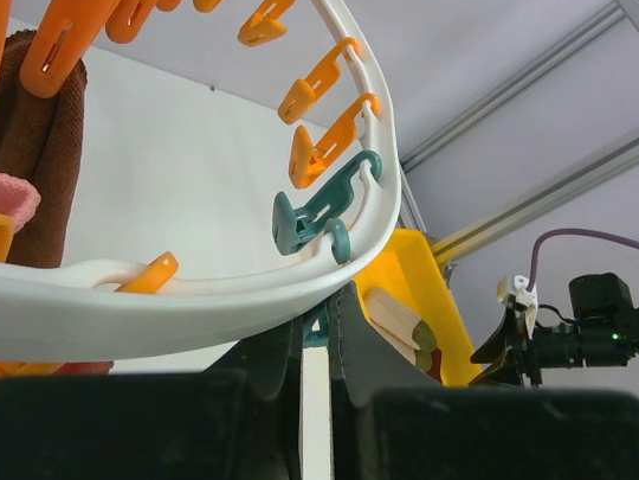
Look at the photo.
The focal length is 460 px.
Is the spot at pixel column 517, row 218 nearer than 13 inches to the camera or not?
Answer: No
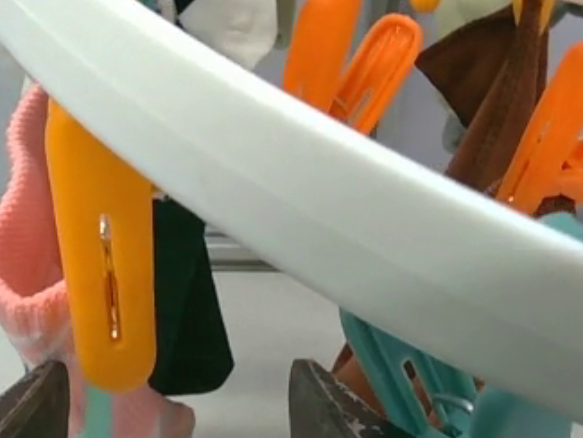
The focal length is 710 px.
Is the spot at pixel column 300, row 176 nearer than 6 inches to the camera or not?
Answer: Yes
